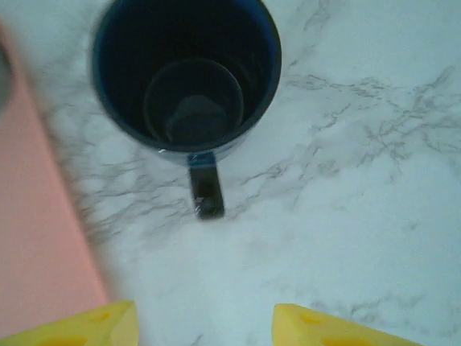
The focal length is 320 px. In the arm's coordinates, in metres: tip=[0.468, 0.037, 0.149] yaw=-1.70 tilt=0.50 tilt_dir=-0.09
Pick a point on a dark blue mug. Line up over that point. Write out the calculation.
Dark blue mug: at (187, 72)
Going straight down, the gripper lands at: (210, 259)
Error right in the image ≈ -0.016 m
Error up in the image ≈ 0.133 m
Image right, in the arm's axes = (cos(yaw), sin(yaw)) = (cos(-1.70), sin(-1.70)) = (-0.129, -0.992)
Image up, in the arm's axes = (-sin(yaw), cos(yaw)) = (0.992, -0.129)
Move = error right × image right + error up × image up = -0.016 × (-0.129, -0.992) + 0.133 × (0.992, -0.129) = (0.134, -0.001) m
New position = tip + move = (0.468, 0.037) + (0.134, -0.001) = (0.602, 0.036) m
Length of the move = √(0.134² + (-0.001)²) = 0.134 m
Already lined up (within 0.02 m)? 0.134 ≥ 0.02, so no
